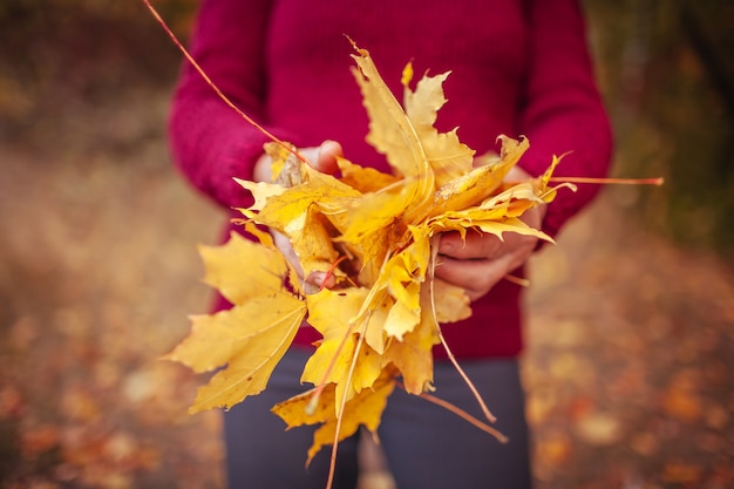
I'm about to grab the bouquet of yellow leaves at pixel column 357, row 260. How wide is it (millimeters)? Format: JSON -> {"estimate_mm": 315}
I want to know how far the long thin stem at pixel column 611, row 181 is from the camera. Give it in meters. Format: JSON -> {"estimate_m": 0.514}
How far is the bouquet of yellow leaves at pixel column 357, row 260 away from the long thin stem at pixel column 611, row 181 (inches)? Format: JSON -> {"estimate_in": 9.0}
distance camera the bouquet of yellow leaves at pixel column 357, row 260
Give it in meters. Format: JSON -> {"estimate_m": 0.556}
